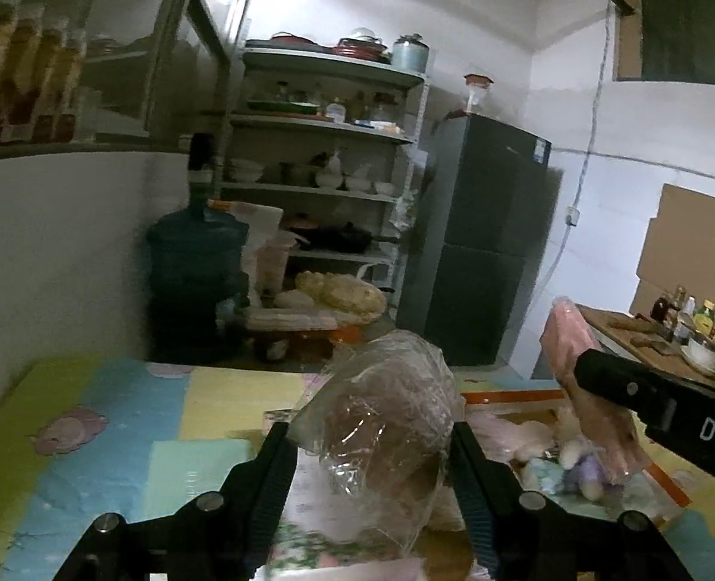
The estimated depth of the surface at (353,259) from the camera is 2.04 meters.
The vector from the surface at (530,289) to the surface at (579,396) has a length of 2.32 meters.
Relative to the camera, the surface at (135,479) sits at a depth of 0.23 meters.
